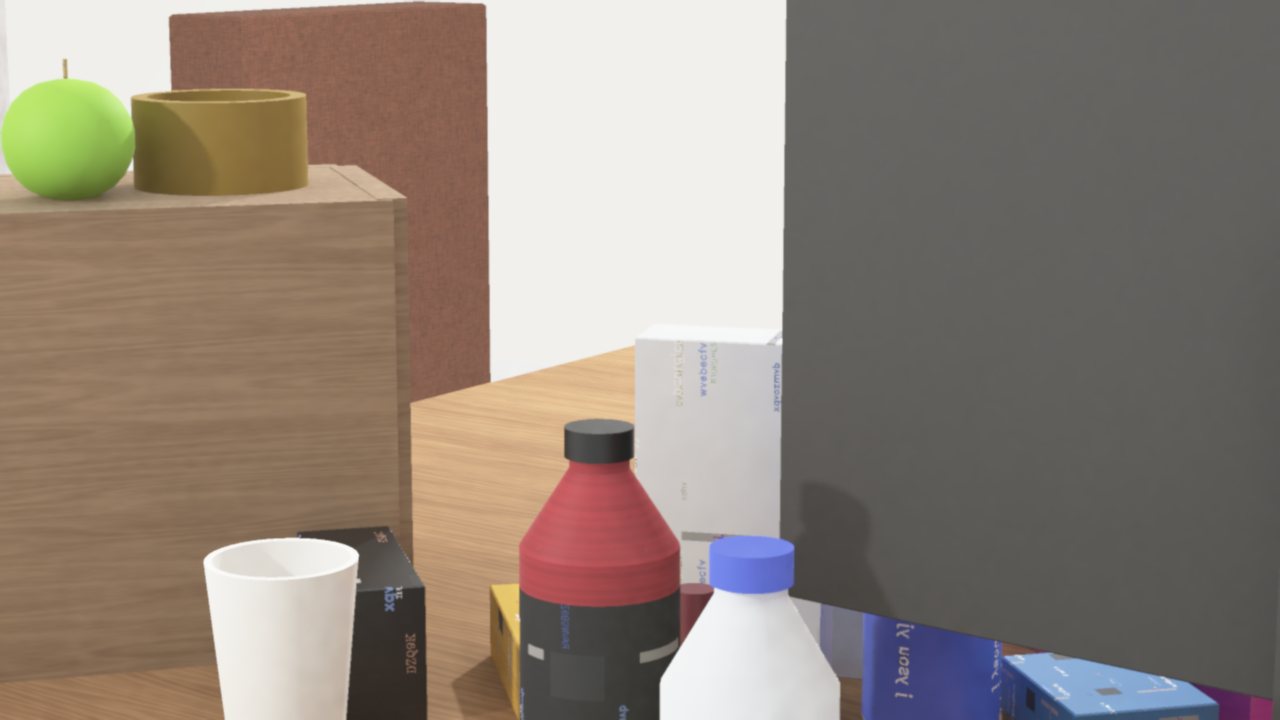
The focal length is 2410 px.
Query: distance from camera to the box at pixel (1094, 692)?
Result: about 112.4 cm
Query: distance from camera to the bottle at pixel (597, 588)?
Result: about 99.9 cm
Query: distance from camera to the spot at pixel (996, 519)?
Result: about 102.2 cm
